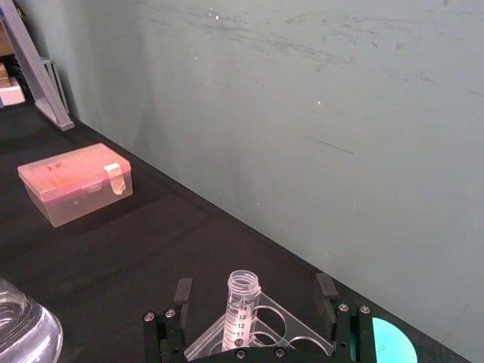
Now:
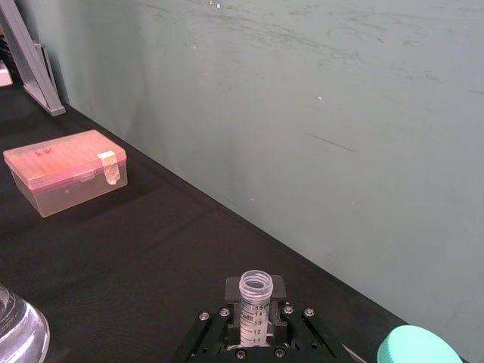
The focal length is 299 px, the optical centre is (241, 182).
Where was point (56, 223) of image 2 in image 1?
[67, 232]
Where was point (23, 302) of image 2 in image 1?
[39, 306]
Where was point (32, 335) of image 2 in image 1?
[47, 336]
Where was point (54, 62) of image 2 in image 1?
[64, 78]
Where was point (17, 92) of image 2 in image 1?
[29, 109]
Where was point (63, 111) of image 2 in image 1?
[72, 126]
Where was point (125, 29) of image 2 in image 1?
[129, 43]
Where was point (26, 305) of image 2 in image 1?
[42, 308]
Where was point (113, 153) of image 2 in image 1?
[118, 165]
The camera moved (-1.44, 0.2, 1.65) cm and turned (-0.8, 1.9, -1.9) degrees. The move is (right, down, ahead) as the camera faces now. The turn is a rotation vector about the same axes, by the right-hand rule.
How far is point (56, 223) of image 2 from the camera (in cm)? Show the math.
Match in image 1: (67, 232)
Lens distortion: small
Without the rotation = (67, 232) rotated by (0.8, -1.9, 1.9) degrees = (52, 223)
Shift in x = 52 − 56 = -4 px, too small to triangulate
Estimated depth ≈ 34.5 cm
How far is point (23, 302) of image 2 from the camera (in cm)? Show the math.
Match in image 1: (39, 306)
Lens distortion: small
Without the rotation = (39, 306) rotated by (0.8, -1.9, 1.9) degrees = (21, 297)
Shift in y = 297 − 302 = -5 px, too small to triangulate
Estimated depth ≈ 21.6 cm
